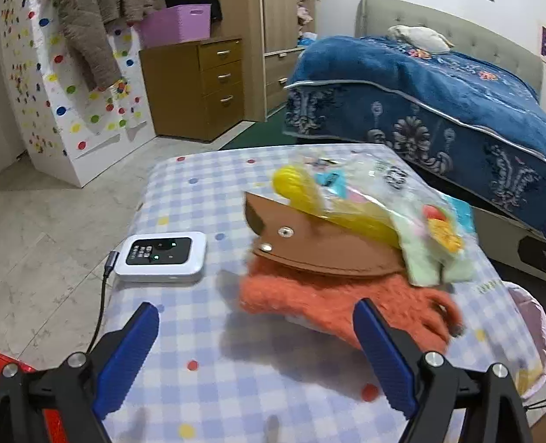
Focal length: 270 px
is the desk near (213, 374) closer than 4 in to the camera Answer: no
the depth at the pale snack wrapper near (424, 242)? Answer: 6.9 in
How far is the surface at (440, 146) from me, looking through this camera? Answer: 20.6 in
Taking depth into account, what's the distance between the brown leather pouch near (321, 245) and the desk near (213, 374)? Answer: 5.1 in
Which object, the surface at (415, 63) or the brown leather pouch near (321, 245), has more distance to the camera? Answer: the surface at (415, 63)
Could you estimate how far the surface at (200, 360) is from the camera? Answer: 7.3 in
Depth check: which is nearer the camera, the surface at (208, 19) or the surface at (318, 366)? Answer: the surface at (318, 366)
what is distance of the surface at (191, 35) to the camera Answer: 44.0 in
